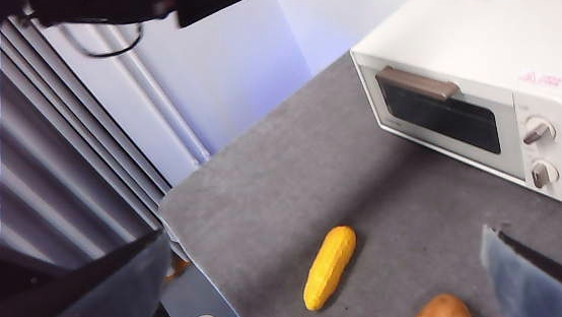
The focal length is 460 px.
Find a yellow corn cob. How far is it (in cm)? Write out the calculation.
Pixel: (331, 267)
Opposite edges: (309, 309), (348, 226)
Apparent span = sqrt((348 - 309)^2 + (309 - 226)^2) = 92 px
Physical span: about 13.1 cm
Distance = focal length * physical span / apparent span = 460 * 13.1 / 92 = 65.5 cm
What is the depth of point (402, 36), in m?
0.711
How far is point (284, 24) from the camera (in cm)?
168.8
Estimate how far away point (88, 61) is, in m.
1.370
